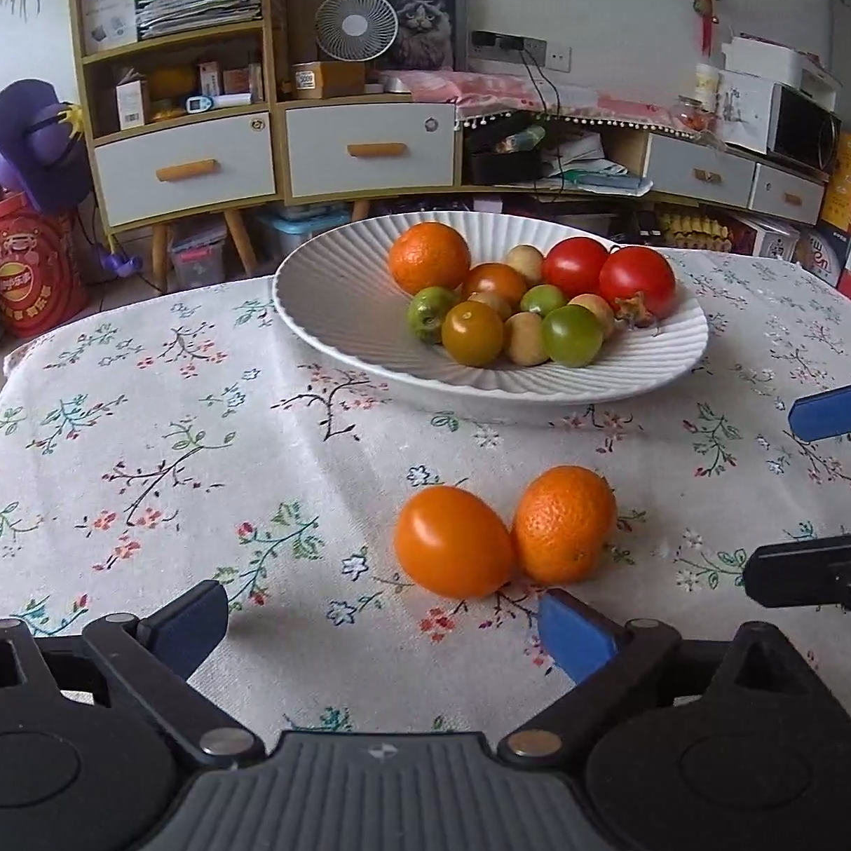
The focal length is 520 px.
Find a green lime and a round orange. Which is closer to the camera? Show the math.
Green lime: pixel (570, 330), depth ≈ 20.2 cm
Round orange: pixel (566, 510), depth ≈ 14.2 cm
Depths: 14.2 < 20.2
Closer: round orange
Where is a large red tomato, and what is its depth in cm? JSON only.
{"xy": [636, 276], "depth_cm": 20.7}
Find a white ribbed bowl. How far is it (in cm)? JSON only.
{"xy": [336, 295], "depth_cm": 24.3}
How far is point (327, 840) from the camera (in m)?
0.04
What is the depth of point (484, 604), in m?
0.15
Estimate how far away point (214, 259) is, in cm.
105.0
